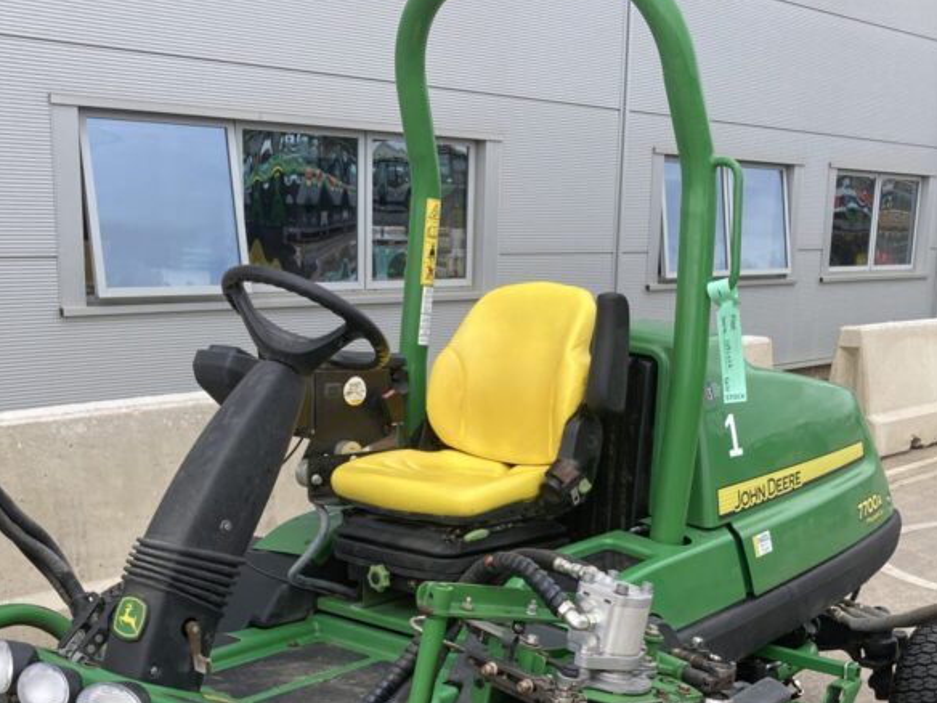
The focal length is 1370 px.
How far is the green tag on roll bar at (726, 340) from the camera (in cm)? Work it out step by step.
Edges: (720, 278), (737, 404)
Real size ≈ 31.9 cm
Apparent size = √((737 - 720)² + (404 - 278)²) = 127 px
Distance = focal length × real size / apparent size = 1370 × 31.9 / 127 = 344.1 cm
